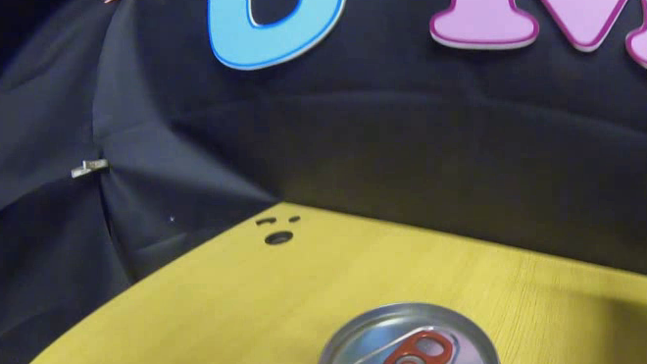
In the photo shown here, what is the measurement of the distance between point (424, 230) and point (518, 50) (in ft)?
1.24

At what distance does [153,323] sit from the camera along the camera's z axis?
38.6 cm

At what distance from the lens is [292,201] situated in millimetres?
726

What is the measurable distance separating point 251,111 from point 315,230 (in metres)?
0.29

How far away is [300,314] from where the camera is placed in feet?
1.20

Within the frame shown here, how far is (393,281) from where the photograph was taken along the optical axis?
0.40m

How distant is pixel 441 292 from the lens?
1.161ft

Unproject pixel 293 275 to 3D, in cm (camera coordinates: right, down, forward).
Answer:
(-5.0, 15.7, 46.3)

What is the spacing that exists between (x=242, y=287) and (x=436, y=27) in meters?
0.47

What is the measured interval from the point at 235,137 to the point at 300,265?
348 millimetres

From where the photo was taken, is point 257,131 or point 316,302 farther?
point 257,131

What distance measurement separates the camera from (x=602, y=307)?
9.51 inches

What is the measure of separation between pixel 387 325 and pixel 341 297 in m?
0.33

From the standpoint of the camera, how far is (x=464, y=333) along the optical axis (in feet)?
0.25

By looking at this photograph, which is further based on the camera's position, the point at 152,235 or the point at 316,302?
the point at 152,235

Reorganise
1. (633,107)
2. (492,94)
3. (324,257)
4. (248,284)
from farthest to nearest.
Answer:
(324,257) → (248,284) → (492,94) → (633,107)

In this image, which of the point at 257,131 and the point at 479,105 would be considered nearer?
the point at 479,105

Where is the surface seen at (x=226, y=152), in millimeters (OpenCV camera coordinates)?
(-228, -86, 720)

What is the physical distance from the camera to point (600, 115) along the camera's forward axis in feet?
0.77

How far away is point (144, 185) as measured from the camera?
762 millimetres

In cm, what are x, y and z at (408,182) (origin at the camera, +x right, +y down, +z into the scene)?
(12.9, -0.2, 47.4)

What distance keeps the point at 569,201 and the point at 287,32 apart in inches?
18.50

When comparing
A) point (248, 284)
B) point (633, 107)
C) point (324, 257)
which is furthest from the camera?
point (324, 257)
